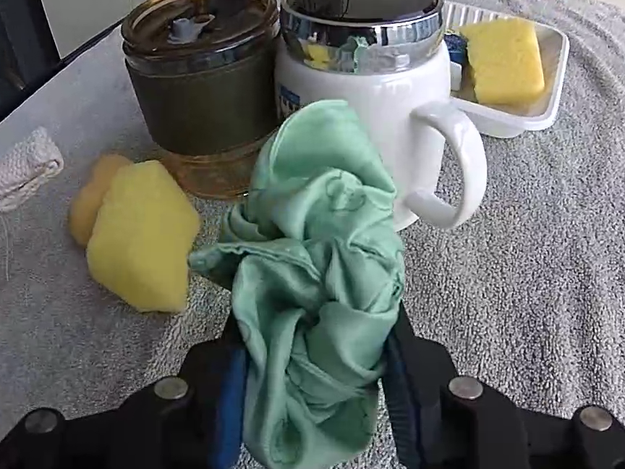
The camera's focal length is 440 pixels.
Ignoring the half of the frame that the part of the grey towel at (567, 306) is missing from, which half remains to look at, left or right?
Right.
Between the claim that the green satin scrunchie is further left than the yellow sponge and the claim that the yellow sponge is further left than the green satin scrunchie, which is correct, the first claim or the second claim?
The second claim.
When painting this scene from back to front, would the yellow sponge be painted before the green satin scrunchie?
Yes.
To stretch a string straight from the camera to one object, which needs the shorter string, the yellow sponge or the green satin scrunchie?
The green satin scrunchie.
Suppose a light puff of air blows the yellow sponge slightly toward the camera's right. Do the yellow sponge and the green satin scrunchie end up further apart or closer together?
Closer together.
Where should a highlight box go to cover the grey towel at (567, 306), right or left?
Right.
